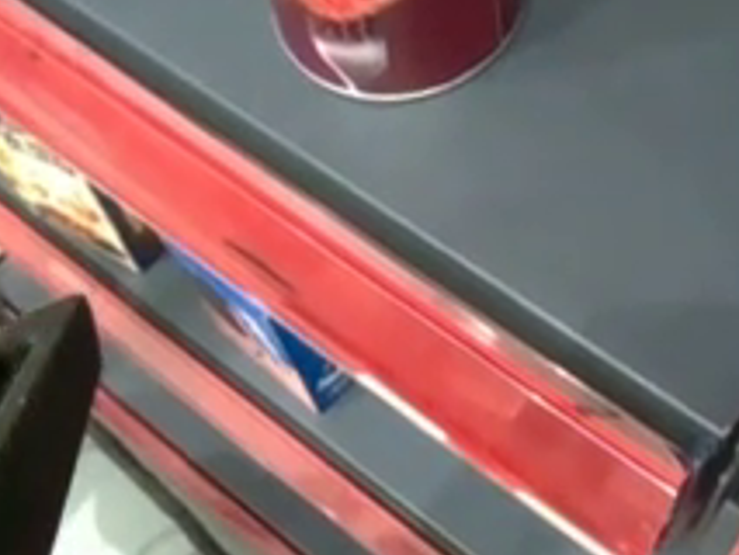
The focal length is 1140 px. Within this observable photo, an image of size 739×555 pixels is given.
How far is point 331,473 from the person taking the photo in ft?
2.468

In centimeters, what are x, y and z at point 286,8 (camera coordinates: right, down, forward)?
(-2.0, -6.5, 29.0)

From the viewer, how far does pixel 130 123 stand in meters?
0.332

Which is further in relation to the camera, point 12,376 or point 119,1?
point 119,1

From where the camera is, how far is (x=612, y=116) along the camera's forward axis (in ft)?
0.976

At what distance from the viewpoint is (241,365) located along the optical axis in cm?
80.4

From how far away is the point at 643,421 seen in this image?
259 millimetres

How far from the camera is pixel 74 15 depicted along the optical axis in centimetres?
34.8

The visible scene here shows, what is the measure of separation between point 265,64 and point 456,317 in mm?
97

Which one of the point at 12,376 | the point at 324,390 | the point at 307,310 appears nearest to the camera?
the point at 12,376

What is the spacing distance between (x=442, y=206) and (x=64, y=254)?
66.2 cm

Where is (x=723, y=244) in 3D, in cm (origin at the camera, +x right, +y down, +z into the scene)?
(8.5, -0.8, 27.3)

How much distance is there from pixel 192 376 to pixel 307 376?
0.147 m

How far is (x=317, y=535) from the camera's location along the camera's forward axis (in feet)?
3.939

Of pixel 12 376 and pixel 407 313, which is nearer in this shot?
pixel 12 376

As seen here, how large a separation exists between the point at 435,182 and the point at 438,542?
0.454 metres

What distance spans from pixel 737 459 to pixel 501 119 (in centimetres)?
10.9

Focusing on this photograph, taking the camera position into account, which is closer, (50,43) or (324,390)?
(50,43)

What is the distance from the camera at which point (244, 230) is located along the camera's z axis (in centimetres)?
31.7

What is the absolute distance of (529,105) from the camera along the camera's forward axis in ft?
0.993

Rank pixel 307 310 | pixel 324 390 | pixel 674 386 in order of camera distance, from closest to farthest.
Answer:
pixel 674 386 < pixel 307 310 < pixel 324 390

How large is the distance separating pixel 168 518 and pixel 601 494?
1143 mm

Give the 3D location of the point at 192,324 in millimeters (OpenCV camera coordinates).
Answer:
(-125, 35, 826)
